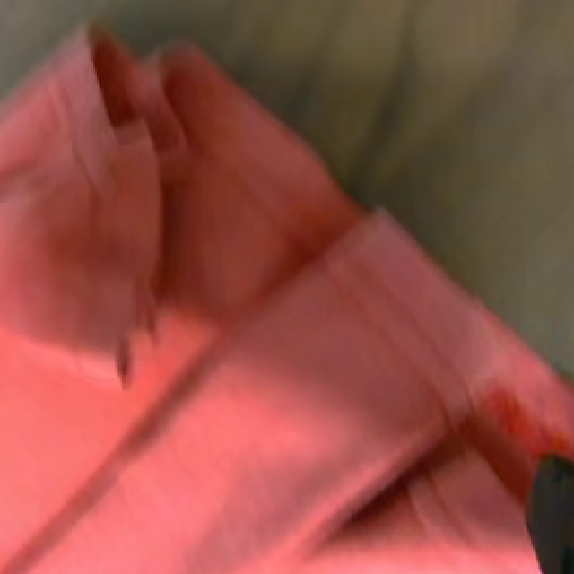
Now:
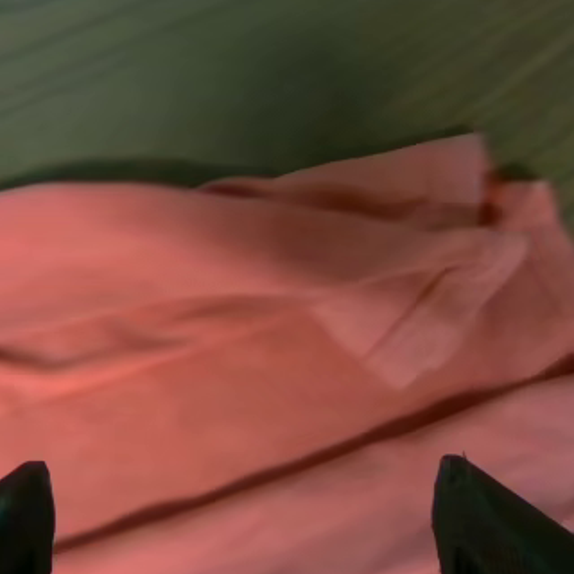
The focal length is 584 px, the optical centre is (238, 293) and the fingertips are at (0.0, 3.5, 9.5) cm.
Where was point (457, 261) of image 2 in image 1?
[92, 196]
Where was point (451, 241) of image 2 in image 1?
[85, 171]
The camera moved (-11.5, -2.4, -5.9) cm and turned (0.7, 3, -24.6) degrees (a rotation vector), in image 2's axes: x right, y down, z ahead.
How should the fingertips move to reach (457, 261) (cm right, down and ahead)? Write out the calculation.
Same point in image 1: (92, 196)
Lens distortion: small
Without the rotation = (92, 196) rotated by (-0.7, -3, 24.6) degrees = (113, 143)
Shift in x = 113 - 457 = -344 px
Pixels from centre = 113 - 238 = -125 px
Depth = (focal length * move right - pixels from centre * move ahead) / shift = (584 * (-11.5) - (-125) * (-5.9)) / (-344) = (-6716 - 737.5) / (-344) = -7453.5 / (-344) = 21.7 cm
Right of the camera = (x - centre x) * depth / focal length = (457 - 238) * 21.7 / 584 = 8.1 cm
Down from the camera = (y - centre y) * depth / focal length = (261 - 293) * 21.7 / 584 = -1.2 cm
Offset = (right, down, depth) - fingertips = (8.1, -1.2, 21.7) - (0.0, 3.5, 9.5) = (8.1, -4.7, 12.2) cm
Between the fingers? no
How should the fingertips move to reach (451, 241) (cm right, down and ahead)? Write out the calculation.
Same point in image 1: (85, 171)
Lens distortion: small
Without the rotation = (85, 171) rotated by (-0.7, -3, 24.6) degrees = (118, 117)
Shift in x = 118 - 451 = -333 px
Pixels from centre = 118 - 238 = -120 px
Depth = (focal length * move right - pixels from centre * move ahead) / shift = (584 * (-11.5) - (-120) * (-5.9)) / (-333) = (-6716 - 708) / (-333) = -7424 / (-333) = 22.3 cm
Right of the camera = (x - centre x) * depth / focal length = (451 - 238) * 22.3 / 584 = 8.1 cm
Down from the camera = (y - centre y) * depth / focal length = (241 - 293) * 22.3 / 584 = -2.0 cm
Offset = (right, down, depth) - fingertips = (8.1, -2.0, 22.3) - (0.0, 3.5, 9.5) = (8.1, -5.5, 12.8) cm
Between the fingers? no
